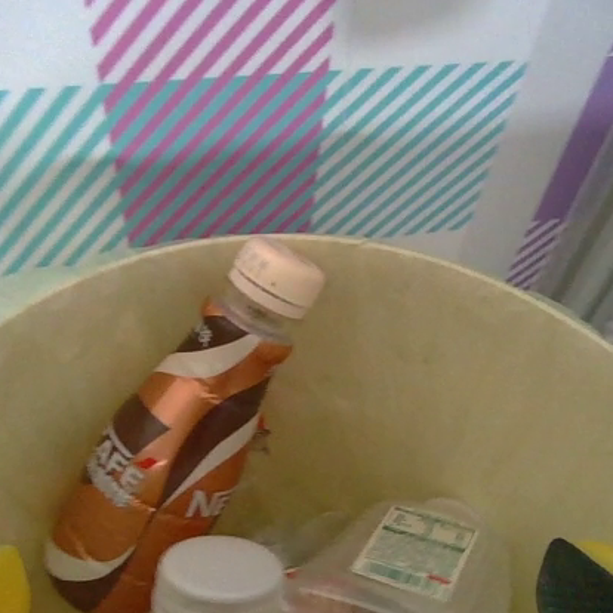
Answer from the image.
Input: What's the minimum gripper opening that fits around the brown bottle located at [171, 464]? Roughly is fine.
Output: about 5 centimetres
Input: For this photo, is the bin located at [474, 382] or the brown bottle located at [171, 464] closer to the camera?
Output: the brown bottle
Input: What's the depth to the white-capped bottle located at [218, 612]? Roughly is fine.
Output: about 17 centimetres
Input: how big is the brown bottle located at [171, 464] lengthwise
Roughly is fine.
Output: about 16 centimetres
